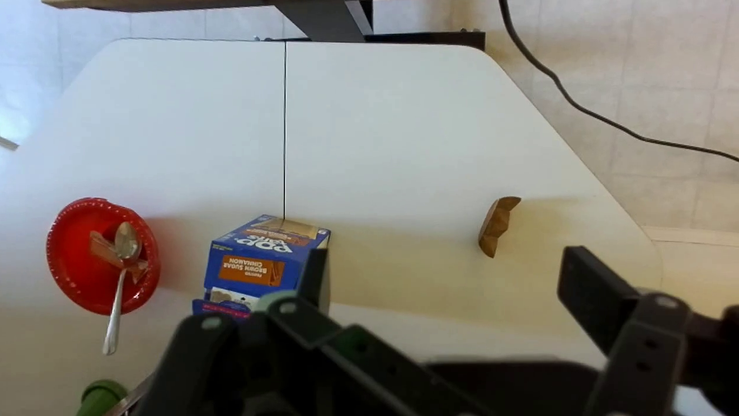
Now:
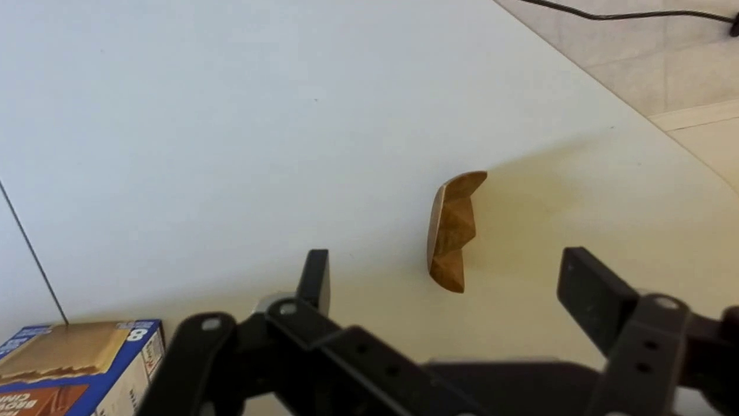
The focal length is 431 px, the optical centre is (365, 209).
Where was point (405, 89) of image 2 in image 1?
[490, 148]
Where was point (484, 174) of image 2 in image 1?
[519, 199]
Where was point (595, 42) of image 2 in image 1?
[641, 157]
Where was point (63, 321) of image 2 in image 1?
[282, 217]
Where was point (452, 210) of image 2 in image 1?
[498, 213]
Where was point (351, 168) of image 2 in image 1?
[452, 179]
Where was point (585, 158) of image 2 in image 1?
[575, 207]
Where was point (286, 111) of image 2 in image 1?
[429, 143]
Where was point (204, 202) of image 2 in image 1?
[375, 176]
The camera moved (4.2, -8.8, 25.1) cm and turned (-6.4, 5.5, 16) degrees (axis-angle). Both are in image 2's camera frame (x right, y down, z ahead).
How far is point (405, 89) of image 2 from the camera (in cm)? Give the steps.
In image 1: (490, 148)
Lens distortion: small
Without the rotation = (490, 148) rotated by (6.4, -5.5, -16) degrees = (421, 73)
Disparity in x = 421 - 405 = 16 px
Pixels from centre = 421 - 365 = 56 px
Depth = (focal length * move right - pixels from centre * move ahead) / disparity = (431 * 4.2 - 56 * 25.1) / 16 = (1810.2 - 1405.6) / 16 = 404.6 / 16 = 25.3 cm
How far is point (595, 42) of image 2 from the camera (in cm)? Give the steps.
In image 1: (641, 157)
Lens distortion: small
Without the rotation = (641, 157) rotated by (6.4, -5.5, -16) degrees = (563, 45)
Disparity in x = 563 - 595 = -32 px
Pixels from centre = 563 - 365 = 198 px
Depth = (focal length * move right - pixels from centre * move ahead) / disparity = (431 * 4.2 - 198 * 25.1) / (-32) = (1810.2 - 4969.8) / (-32) = -3159.6 / (-32) = 98.7 cm
